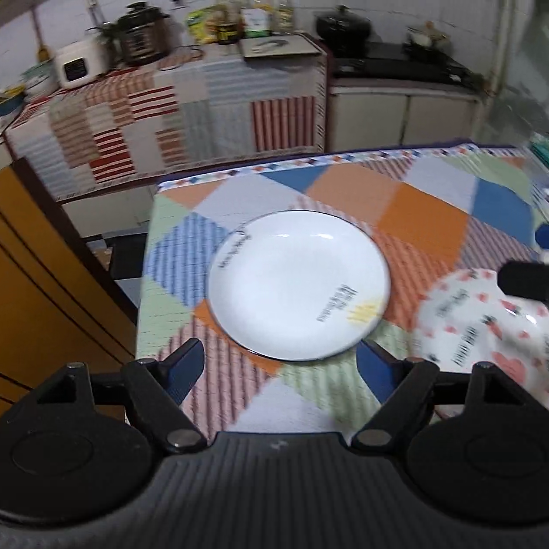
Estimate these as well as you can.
1. Set the gripper width for the white plate: how wide is it (centimeters)? Leave out the unit.
20.1
2. Is it the white plate or the patchwork tablecloth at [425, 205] that's farther from the camera?
patchwork tablecloth
